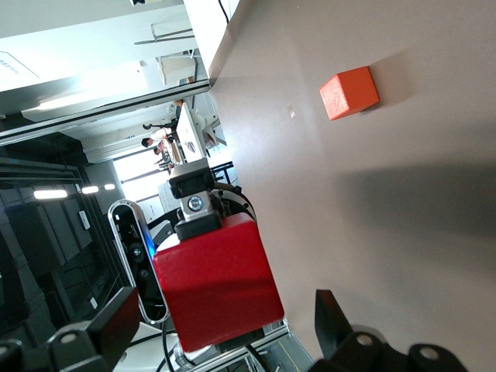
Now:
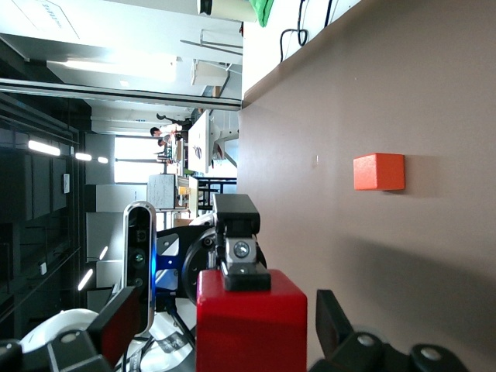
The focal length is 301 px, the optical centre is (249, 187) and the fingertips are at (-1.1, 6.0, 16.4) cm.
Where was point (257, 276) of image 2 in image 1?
[204, 218]
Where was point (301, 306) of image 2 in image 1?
[251, 232]
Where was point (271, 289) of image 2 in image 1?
[222, 227]
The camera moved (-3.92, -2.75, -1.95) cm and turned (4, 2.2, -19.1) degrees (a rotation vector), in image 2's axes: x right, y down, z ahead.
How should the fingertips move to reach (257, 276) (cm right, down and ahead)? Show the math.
Match in image 1: (204, 218)
Lens distortion: small
Corrected for the turn = (204, 218) rotated by (-4, -2.2, 19.1) degrees = (181, 221)
Disparity in x = 181 − 257 = -76 px
Pixels from centre = 181 − 249 = -68 px
Depth = (focal length × move right − pixels from centre × move ahead) ÷ disparity = (301 × (-3.92) − (-68) × (-1.95)) ÷ (-76) = (-1179.92 − 132.6) ÷ (-76) = -1312.52 ÷ (-76) = 17.3 cm
Right of the camera = (x − centre x) × depth ÷ focal length = (257 − 249) × 17.3 ÷ 301 = 0.5 cm
Down from the camera = (y − centre y) × depth ÷ focal length = (276 − 187) × 17.3 ÷ 301 = 5.1 cm
From the fingertips = (right, down, depth) − fingertips = (0.5, 5.1, 17.3) − (-1.1, 6.0, 16.4) = (1.6, -0.9, 0.9) cm
Between the fingers? maybe
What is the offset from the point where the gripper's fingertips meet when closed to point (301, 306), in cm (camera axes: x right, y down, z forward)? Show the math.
Match in image 1: (251, 232)
Lens distortion: small
Corrected for the turn = (251, 232) rotated by (-4, -2.2, 19.1) degrees = (221, 250)
Disparity in x = 221 − 301 = -80 px
Pixels from centre = 221 − 249 = -28 px
Depth = (focal length × move right − pixels from centre × move ahead) ÷ disparity = (301 × (-3.92) − (-28) × (-1.95)) ÷ (-80) = (-1179.92 − 54.6) ÷ (-80) = -1234.52 ÷ (-80) = 15.4 cm
Right of the camera = (x − centre x) × depth ÷ focal length = (301 − 249) × 15.4 ÷ 301 = 2.7 cm
Down from the camera = (y − centre y) × depth ÷ focal length = (306 − 187) × 15.4 ÷ 301 = 6.1 cm
From the fingertips = (right, down, depth) − fingertips = (2.7, 6.1, 15.4) − (-1.1, 6.0, 16.4) = (3.8, 0.1, -1.0) cm
Between the fingers? maybe
